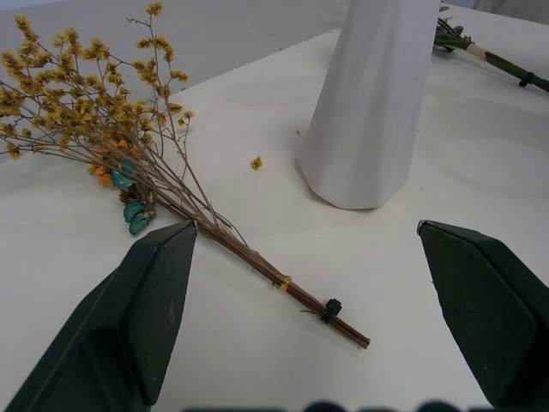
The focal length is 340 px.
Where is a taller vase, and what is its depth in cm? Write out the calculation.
Location: (355, 154)
Opposite edges: (322, 91), (420, 109)
Span in the image = sqrt((420 - 322)^2 + (109 - 91)^2) = 100 px
Real span: about 6.1 cm
Depth = focal length * real span / span in the image = 340 * 6.1 / 100 = 20.7 cm
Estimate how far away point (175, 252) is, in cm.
8.5
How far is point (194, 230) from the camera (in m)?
0.10
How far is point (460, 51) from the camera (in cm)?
49.8
